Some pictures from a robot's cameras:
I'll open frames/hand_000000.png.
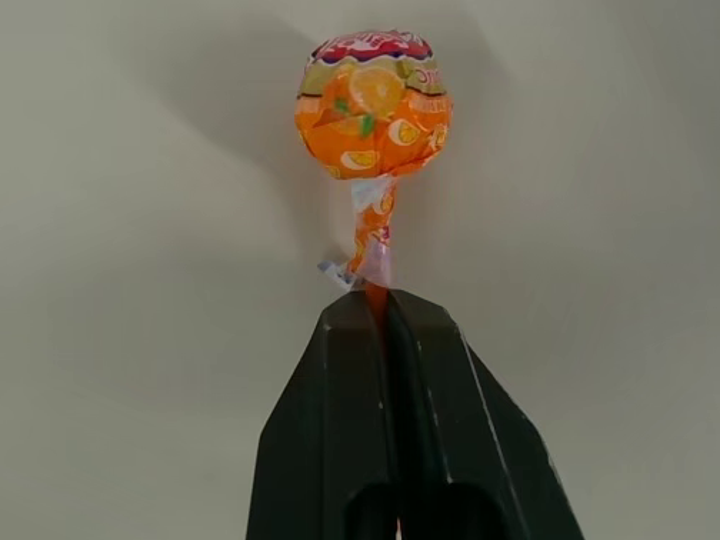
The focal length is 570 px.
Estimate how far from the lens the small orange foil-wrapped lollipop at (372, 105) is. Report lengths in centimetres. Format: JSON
{"result_cm": 8.8}
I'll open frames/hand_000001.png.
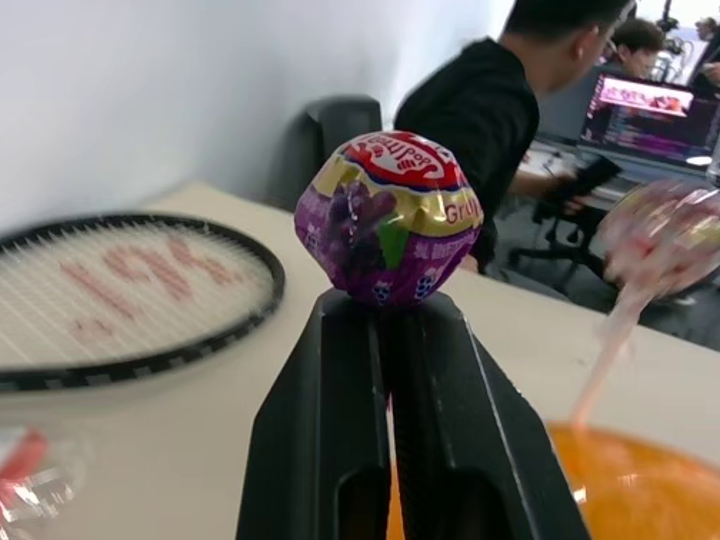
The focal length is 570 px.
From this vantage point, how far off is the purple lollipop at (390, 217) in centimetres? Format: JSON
{"result_cm": 7.9}
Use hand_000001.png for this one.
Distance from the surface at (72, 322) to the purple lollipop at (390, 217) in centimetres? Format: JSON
{"result_cm": 44.6}
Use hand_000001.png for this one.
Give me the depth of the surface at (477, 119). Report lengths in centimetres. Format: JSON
{"result_cm": 85.2}
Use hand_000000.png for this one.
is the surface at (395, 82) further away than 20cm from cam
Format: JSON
{"result": false}
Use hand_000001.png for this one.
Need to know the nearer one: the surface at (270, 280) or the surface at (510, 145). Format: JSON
{"result": "surface at (270, 280)"}
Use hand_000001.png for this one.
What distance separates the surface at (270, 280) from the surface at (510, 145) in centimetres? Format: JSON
{"result_cm": 49.9}
